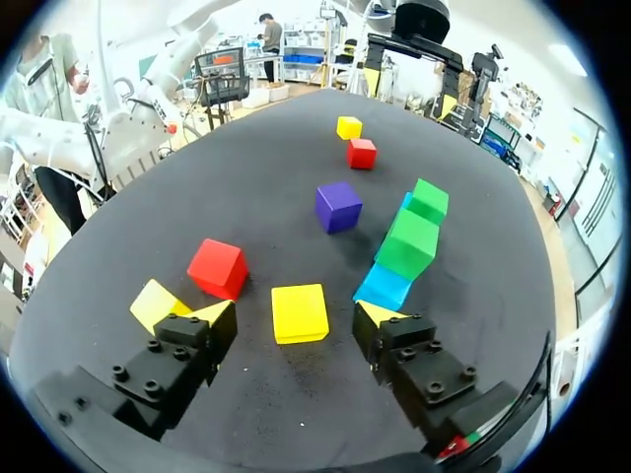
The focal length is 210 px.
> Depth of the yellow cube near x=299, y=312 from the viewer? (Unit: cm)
Roughly 11 cm.
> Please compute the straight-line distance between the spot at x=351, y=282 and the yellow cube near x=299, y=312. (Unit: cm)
roughly 6 cm
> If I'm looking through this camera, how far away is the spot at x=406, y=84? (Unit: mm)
2719 mm or so.
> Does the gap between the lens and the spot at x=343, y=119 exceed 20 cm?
yes
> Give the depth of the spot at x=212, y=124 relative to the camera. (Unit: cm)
Somewhere near 140 cm.
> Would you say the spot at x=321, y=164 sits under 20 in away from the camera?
yes
